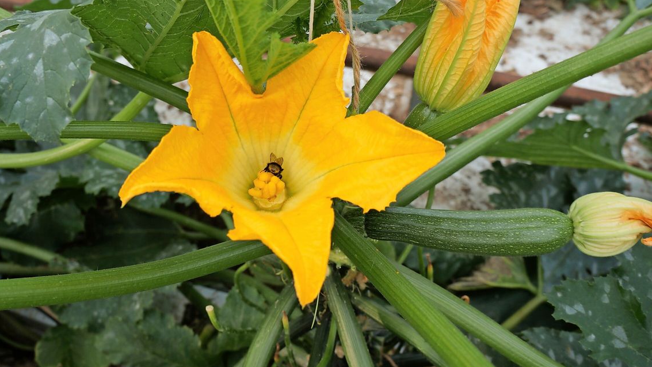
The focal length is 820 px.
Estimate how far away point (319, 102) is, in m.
0.46
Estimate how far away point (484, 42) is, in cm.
47.5
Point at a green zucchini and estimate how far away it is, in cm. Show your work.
Pixel: (473, 230)
Edges: (365, 225), (571, 234)
Apparent span = sqrt((571 - 365)^2 + (234 - 225)^2) = 206 px
Actual span ≈ 12.4 cm
Distance = focal length * actual span / apparent span = 820 * 12.4 / 206 = 49.4 cm
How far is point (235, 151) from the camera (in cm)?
47.7
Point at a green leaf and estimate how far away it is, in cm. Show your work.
Pixel: (559, 147)
Edges: (488, 147), (607, 147)
Apparent span = 607 - 488 = 119 px
Actual span ≈ 10.1 cm
Distance = focal length * actual span / apparent span = 820 * 10.1 / 119 = 69.6 cm
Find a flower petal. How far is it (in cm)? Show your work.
Pixel: (372, 159)
Edges: (317, 169), (444, 146)
Apparent span = sqrt((444 - 317)^2 + (169 - 146)^2) = 129 px
Actual span ≈ 6.8 cm
Distance = focal length * actual span / apparent span = 820 * 6.8 / 129 = 43.2 cm
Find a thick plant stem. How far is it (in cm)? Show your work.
Pixel: (496, 130)
Edges: (396, 203), (646, 13)
Apparent span = sqrt((646 - 396)^2 + (203 - 13)^2) = 314 px
Actual span ≈ 21.7 cm
Distance = focal length * actual span / apparent span = 820 * 21.7 / 314 = 56.7 cm
